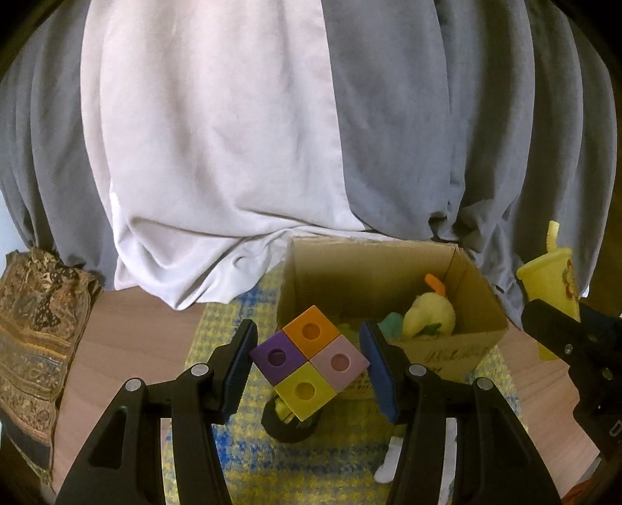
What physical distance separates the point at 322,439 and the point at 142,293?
1.494 feet

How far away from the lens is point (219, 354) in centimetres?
9.1

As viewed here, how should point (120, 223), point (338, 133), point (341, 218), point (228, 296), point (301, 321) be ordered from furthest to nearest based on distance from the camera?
point (341, 218) > point (228, 296) > point (338, 133) > point (120, 223) > point (301, 321)

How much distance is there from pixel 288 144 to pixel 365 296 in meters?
0.25

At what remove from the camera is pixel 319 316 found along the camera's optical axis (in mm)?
113

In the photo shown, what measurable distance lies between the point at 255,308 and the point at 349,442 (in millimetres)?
266

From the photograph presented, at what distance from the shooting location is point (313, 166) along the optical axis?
1.243 feet

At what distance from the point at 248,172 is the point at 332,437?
1.264 ft

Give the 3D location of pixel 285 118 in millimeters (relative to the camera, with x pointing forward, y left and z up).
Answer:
(285, 31, 200)

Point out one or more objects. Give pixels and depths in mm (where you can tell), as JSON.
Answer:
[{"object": "wooden table", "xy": [136, 334], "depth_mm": 350}, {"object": "cardboard box", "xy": [447, 352], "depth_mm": 188}, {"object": "cup", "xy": [550, 288]}, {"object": "yellow plush toy", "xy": [430, 315], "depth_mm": 268}]

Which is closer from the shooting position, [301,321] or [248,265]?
[301,321]

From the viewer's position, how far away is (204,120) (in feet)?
0.94

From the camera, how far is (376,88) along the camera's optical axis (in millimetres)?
274

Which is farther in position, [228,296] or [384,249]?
[228,296]

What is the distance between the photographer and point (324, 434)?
0.787 ft

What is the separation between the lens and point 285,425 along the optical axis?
0.679 ft

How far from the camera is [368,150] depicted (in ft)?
1.17

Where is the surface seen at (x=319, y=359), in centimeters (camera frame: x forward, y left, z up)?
(10.0, -0.5, -4.2)
